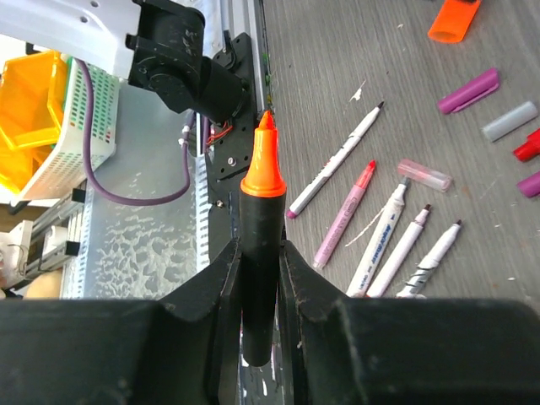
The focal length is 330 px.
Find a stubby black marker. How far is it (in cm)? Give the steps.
Position in the image: (260, 221)
Edges: (240, 238), (280, 239)
Span in pixels = √((280 − 240)² + (239 − 238)²) = 40 px
True span ≈ 1.4 cm
Depth = focal length × true span ÷ span in pixels = 330 × 1.4 ÷ 40 = 11.5 cm
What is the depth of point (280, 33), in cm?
40.8
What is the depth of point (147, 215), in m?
0.518
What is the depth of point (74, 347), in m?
0.032
